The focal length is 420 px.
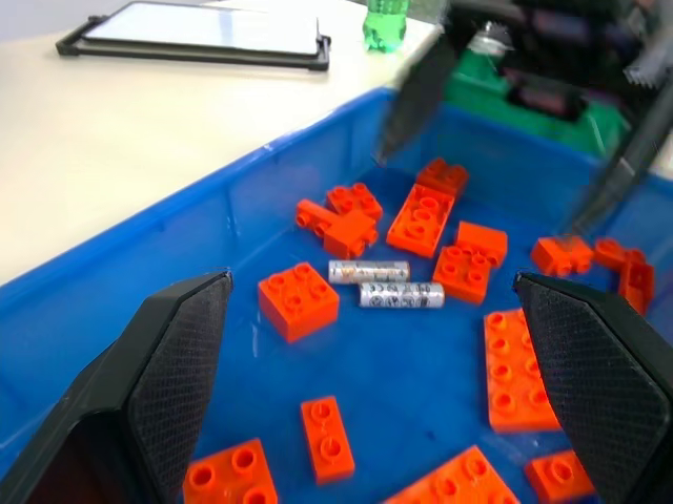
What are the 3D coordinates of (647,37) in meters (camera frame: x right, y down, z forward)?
(0.110, -0.078, 0.145)

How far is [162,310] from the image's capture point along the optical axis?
73 mm

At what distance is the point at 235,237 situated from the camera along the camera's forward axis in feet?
0.77

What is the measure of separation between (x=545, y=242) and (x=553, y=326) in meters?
0.20

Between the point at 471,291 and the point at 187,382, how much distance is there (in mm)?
191

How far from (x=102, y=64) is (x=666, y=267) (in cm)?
56.0

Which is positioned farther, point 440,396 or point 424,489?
point 440,396

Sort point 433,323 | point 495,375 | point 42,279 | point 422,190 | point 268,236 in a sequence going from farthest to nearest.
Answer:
1. point 422,190
2. point 268,236
3. point 433,323
4. point 495,375
5. point 42,279

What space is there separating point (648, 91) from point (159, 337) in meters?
0.18

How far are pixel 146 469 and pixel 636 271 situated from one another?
292 millimetres

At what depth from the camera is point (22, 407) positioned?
0.17 metres

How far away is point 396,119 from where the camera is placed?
0.17m

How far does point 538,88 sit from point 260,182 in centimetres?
14.6

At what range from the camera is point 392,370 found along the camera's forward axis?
0.669 feet

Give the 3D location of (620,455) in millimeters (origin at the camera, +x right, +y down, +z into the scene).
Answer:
(44, 31, 64)

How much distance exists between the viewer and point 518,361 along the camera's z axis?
7.91 inches

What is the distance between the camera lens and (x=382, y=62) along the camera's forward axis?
0.55m

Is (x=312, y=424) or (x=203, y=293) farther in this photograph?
(x=312, y=424)

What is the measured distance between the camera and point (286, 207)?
0.26 metres

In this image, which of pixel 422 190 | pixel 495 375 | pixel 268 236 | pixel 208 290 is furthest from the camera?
pixel 422 190

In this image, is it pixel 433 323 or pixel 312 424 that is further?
pixel 433 323

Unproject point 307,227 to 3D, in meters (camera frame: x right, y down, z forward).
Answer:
(-0.019, -0.018, 0.274)

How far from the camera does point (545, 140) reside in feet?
0.91
